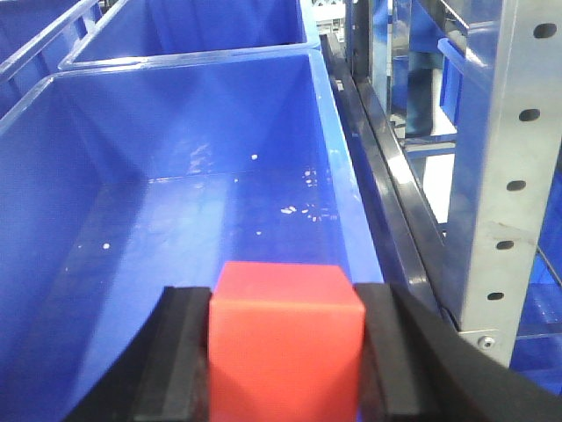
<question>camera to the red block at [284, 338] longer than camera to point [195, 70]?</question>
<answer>nope</answer>
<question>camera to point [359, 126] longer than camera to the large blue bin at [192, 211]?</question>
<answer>yep</answer>
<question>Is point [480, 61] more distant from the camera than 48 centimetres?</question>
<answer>nope</answer>
